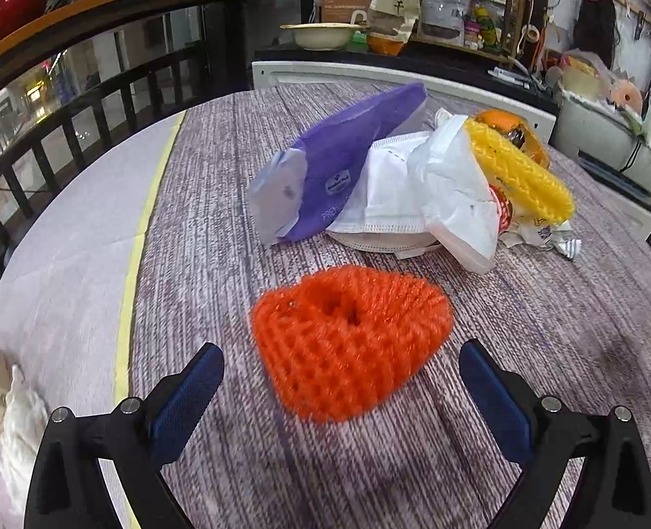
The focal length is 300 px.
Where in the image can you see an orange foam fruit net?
[353, 339]

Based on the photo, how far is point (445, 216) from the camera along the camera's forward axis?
12.3 centimetres

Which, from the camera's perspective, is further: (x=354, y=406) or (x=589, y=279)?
(x=589, y=279)

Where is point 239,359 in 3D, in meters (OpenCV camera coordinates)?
(-0.046, 0.050, 0.147)

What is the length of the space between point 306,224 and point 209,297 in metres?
0.078

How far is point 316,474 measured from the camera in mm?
108

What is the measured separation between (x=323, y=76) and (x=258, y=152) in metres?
0.480

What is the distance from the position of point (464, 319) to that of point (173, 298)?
181 millimetres

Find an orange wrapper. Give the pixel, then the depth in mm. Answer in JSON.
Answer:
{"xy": [509, 123], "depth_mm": 223}

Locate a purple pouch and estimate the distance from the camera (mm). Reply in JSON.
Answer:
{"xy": [341, 164], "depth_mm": 164}

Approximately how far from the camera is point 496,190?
16.3cm

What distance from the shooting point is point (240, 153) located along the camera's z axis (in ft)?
0.953

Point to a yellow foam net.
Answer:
[519,168]

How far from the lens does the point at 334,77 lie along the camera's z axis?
613 mm

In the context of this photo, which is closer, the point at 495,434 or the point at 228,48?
the point at 495,434

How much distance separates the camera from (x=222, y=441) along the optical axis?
11.7 cm

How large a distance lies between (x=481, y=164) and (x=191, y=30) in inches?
57.89

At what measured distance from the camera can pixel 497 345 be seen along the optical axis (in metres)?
0.145

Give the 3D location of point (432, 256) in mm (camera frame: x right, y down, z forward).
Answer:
(72, -5, 191)

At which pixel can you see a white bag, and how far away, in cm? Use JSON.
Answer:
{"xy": [456, 197], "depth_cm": 12.9}

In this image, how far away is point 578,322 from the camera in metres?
0.148

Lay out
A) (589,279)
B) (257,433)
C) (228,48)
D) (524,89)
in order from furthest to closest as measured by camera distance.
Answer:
(228,48)
(524,89)
(589,279)
(257,433)

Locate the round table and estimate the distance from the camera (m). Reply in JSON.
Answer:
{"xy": [226, 188], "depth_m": 0.249}
